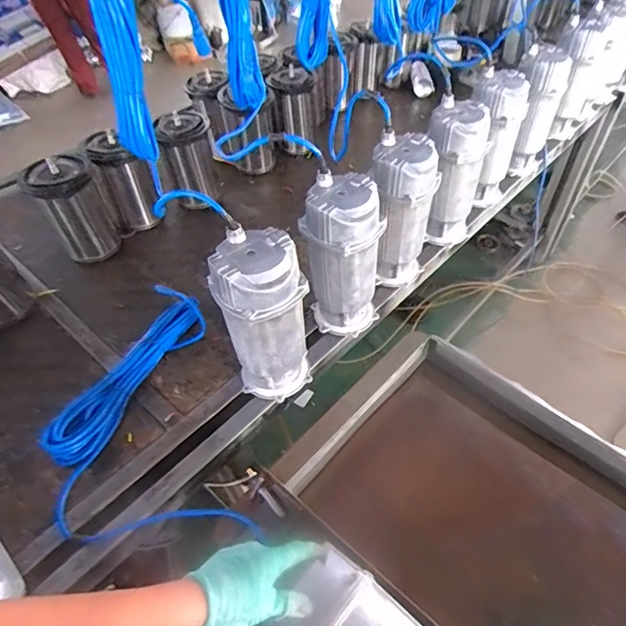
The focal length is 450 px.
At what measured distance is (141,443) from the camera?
79.8 centimetres

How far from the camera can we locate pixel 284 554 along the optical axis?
528 millimetres

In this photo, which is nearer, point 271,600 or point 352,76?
point 271,600

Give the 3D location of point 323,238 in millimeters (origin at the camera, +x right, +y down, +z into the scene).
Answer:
(19, -122, 763)

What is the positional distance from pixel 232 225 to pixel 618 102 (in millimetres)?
1761

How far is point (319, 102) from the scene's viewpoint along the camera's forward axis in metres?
1.537

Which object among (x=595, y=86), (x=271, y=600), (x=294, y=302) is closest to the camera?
(x=271, y=600)

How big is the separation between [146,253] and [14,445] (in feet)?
1.684

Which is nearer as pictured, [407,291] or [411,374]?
[411,374]

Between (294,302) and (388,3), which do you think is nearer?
(294,302)

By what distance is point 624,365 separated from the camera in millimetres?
1765

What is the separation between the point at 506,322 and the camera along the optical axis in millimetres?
1829

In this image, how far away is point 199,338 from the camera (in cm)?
94.3

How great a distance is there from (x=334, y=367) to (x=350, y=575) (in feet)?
4.205

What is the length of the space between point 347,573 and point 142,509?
370mm

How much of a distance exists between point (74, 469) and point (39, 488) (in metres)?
0.064

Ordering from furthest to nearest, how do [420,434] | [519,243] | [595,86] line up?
[519,243] → [595,86] → [420,434]

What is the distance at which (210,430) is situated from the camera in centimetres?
81.3

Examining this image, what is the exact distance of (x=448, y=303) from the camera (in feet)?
6.322

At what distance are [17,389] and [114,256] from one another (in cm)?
39.5

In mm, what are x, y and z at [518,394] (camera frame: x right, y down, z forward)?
(408, 163, 864)

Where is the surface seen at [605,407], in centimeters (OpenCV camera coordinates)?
(113.2, 36.4, 164.9)

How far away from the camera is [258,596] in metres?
0.481
